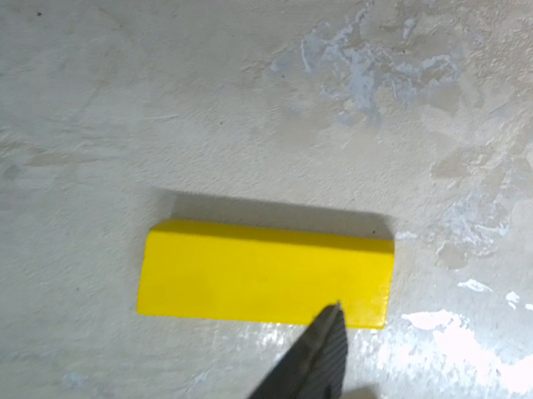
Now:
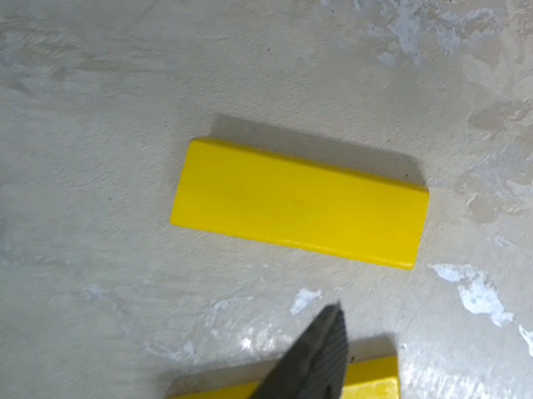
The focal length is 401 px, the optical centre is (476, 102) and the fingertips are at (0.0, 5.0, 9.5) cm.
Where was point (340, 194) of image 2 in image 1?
[306, 263]
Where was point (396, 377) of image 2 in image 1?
out of view
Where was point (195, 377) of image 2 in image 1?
out of view
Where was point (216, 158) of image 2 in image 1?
[176, 244]
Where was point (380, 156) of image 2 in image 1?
[345, 216]
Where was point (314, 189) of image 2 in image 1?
[280, 262]
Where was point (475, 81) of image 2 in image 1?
[436, 131]
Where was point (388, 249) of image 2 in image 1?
[359, 311]
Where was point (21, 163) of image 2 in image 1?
out of view
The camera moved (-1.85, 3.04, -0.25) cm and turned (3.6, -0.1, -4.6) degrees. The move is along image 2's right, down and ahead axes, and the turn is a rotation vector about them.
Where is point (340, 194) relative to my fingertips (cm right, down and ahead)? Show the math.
Match in image 1: (306, 263)
Lens distortion: small
Without the rotation = (306, 263) rotated by (-3.6, 0.1, 4.6) degrees = (289, 278)
Disparity in y = 278 − 194 = 84 px
Pixels from centre = 278 − 102 = 176 px
Depth = (focal length × move down − pixels from centre × move ahead) / disparity = (401 × 3.04 − 176 × (-0.25)) / 84 = (1219.04 − (-44)) / 84 = 1263.04 / 84 = 15.0 cm
Right of the camera ≈ -5.1 cm
Down from the camera ≈ 3.2 cm
Offset = (right, down, depth) − fingertips = (-5.1, 3.2, 15.0) − (0.0, 5.0, 9.5) = (-5.1, -1.8, 5.5) cm
Would closing now pinch that exact spot? no
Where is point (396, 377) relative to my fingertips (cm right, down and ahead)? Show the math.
Match in image 1: out of view, so can't triangulate
Depth ≈ 15.9 cm
Right of the camera ≈ -3.2 cm
Down from the camera ≈ 10.3 cm
Offset = (right, down, depth) − fingertips = (-3.2, 10.3, 15.9) − (0.0, 5.0, 9.5) = (-3.2, 5.3, 6.4) cm
Would closing now pinch that exact spot? no
